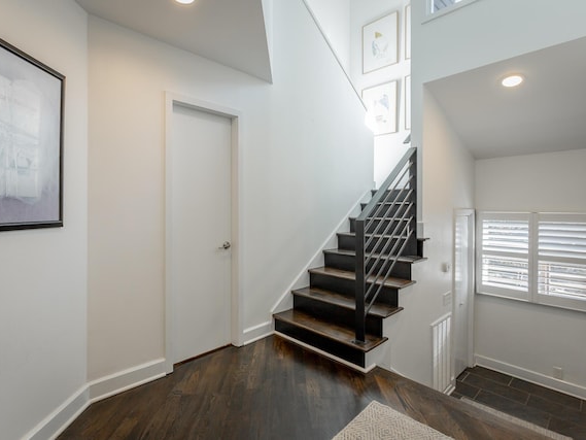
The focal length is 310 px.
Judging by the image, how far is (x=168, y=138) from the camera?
7.17ft

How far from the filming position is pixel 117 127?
1.95m

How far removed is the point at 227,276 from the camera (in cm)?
270

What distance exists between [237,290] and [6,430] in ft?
5.26

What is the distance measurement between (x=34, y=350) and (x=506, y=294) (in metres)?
4.64

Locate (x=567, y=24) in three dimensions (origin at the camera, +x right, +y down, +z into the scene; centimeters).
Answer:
(187, -134, 217)

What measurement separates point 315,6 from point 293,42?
1.82 meters

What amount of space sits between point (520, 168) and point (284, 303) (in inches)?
130

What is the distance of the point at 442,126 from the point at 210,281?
2766 mm

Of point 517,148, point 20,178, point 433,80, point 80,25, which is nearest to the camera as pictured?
point 20,178

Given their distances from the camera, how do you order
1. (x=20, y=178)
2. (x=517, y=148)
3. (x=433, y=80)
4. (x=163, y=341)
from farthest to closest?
1. (x=517, y=148)
2. (x=433, y=80)
3. (x=163, y=341)
4. (x=20, y=178)

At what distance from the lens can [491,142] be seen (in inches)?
144

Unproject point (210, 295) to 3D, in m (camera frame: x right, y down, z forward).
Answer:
(-0.71, 0.64, 2.58)

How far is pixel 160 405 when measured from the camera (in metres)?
1.88

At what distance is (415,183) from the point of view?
117 inches

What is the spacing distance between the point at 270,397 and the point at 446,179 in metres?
2.76

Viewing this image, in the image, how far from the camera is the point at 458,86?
2.82 metres

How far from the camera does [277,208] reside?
3.01 m

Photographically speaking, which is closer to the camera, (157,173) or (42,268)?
(42,268)

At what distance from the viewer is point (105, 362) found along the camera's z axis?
1.94m

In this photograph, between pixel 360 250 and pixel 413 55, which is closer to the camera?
pixel 360 250

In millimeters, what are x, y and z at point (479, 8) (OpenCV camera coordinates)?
(1494, -1698, 2530)

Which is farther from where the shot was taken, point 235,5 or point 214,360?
point 214,360
